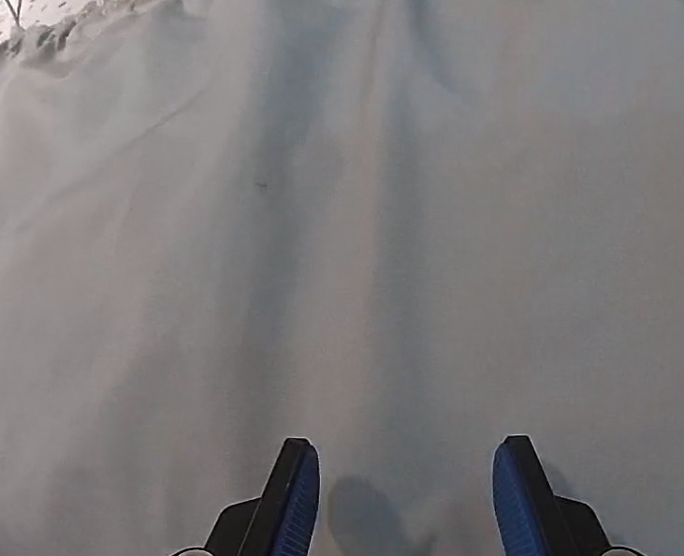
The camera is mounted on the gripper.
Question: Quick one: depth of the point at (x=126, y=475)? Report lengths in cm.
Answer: 16.6

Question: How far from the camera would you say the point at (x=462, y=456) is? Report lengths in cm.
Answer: 14.6

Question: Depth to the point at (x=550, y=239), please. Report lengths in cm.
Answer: 16.8

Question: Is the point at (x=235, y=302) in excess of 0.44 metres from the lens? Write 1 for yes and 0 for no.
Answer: 0

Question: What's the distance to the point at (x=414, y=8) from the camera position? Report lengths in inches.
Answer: 9.4

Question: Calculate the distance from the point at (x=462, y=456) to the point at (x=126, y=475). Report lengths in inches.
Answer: 4.1

